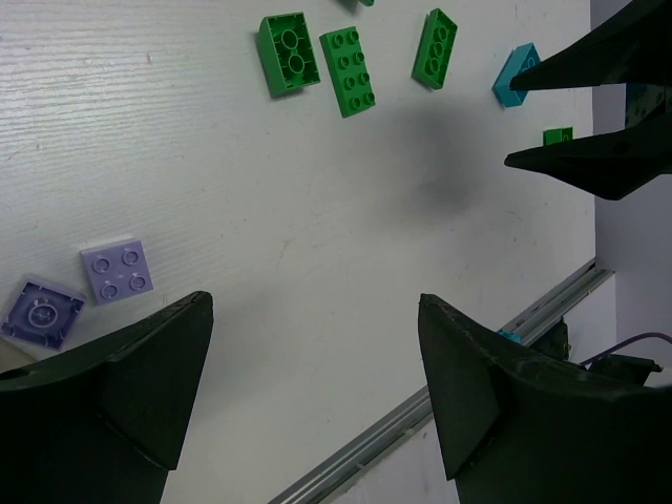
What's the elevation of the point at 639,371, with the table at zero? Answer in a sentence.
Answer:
Its height is 5.4 inches.
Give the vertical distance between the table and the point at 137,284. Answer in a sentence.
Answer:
It's 0.7 inches up.
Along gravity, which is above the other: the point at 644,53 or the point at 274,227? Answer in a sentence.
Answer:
The point at 644,53 is higher.
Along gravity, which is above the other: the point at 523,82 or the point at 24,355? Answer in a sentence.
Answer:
It's the point at 523,82.
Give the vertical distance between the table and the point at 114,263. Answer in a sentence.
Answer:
It's 0.7 inches up.
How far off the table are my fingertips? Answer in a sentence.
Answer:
The drop is 6.4 inches.
